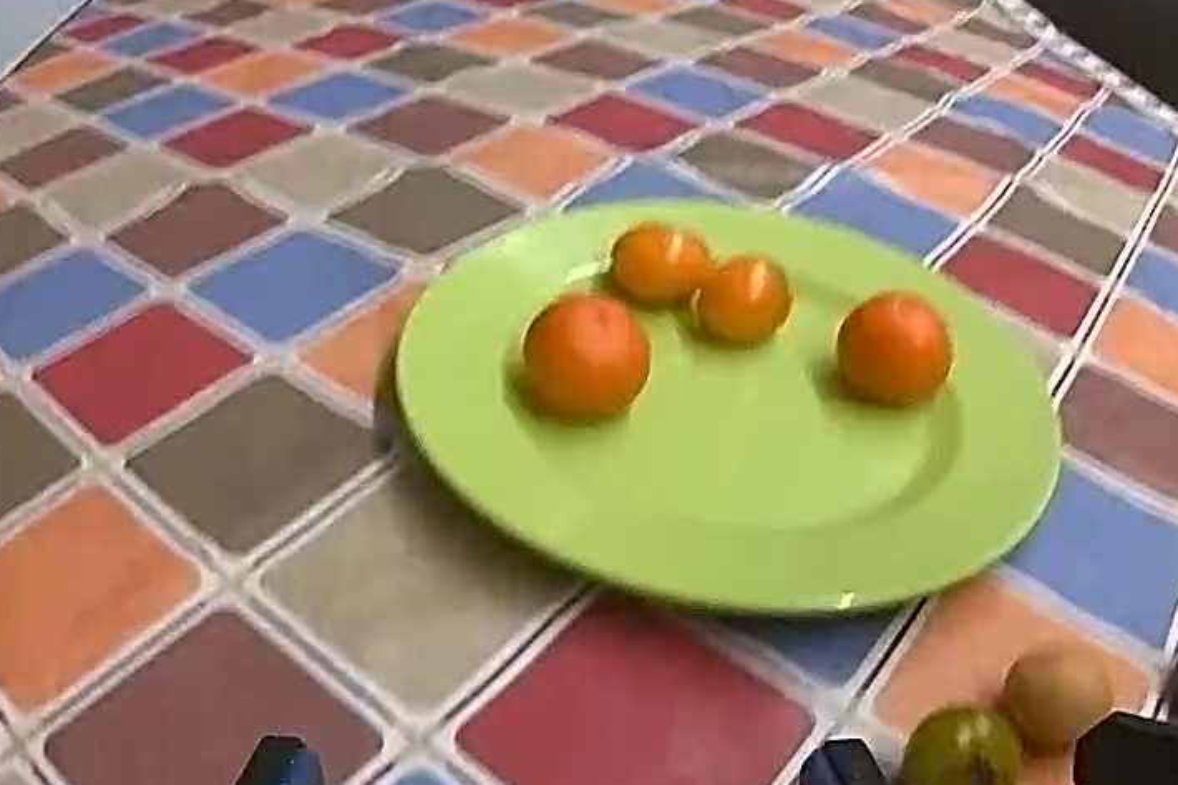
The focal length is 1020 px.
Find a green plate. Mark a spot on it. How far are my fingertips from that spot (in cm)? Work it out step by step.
Where the fingertips would meet: pixel (559, 765), depth ≈ 13.1 cm
Green plate: pixel (752, 490), depth ≈ 30.3 cm
Forward = object depth - fingertip depth = 30.3 - 13.1 = 17.2 cm
Right of the fingertips ≈ 5.8 cm
Down from the fingertips ≈ -3.7 cm
Total distance = sqrt(forward^2 + right^2 + down^2) = sqrt(17.2^2 + 5.8^2 + (-3.7)^2) = 18.5 cm
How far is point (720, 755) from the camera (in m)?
0.24
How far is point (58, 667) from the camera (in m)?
0.25
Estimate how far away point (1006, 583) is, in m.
0.28
